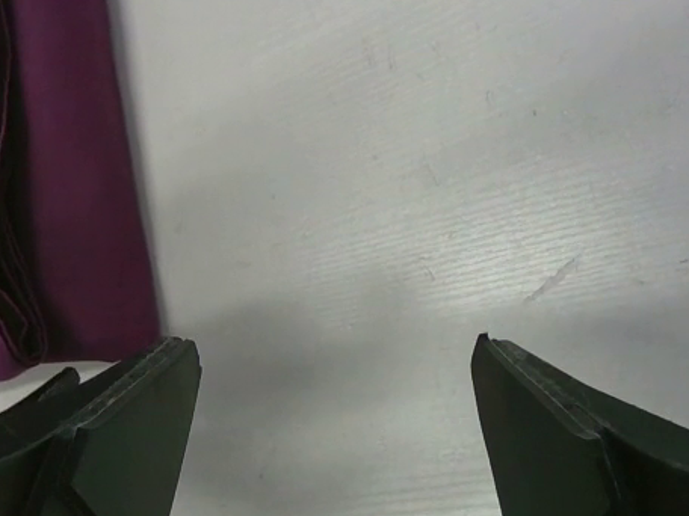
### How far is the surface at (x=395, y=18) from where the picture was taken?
About 0.264 metres from the camera.

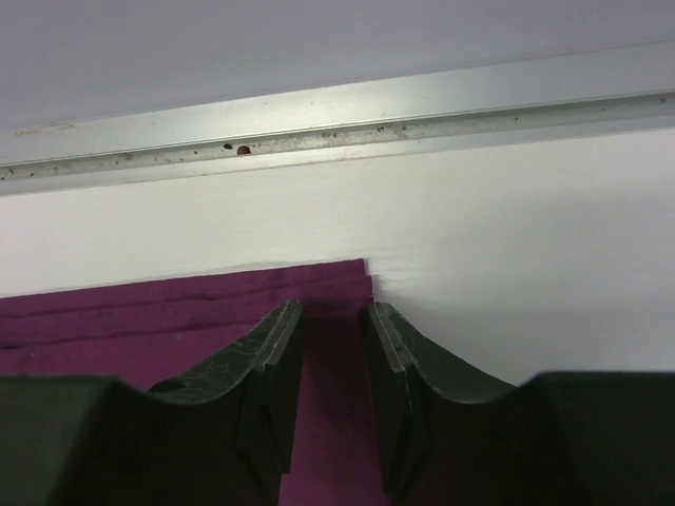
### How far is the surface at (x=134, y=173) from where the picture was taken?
About 0.213 metres from the camera.

